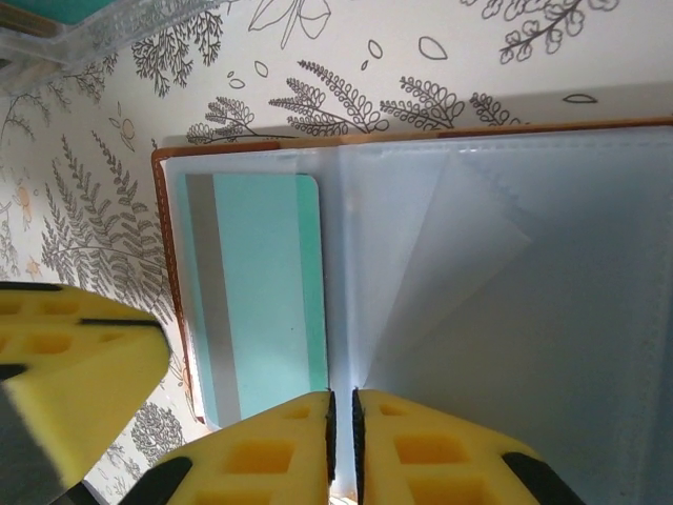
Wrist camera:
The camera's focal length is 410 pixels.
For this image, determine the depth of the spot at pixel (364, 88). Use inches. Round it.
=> About 4 in.
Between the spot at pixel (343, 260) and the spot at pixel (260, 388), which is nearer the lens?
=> The spot at pixel (343, 260) is closest.
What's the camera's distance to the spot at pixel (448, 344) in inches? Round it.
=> Roughly 3 in from the viewpoint.
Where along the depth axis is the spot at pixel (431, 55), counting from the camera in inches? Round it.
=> It's 3 in away.
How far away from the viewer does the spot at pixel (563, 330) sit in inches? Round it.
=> 3 in or so.
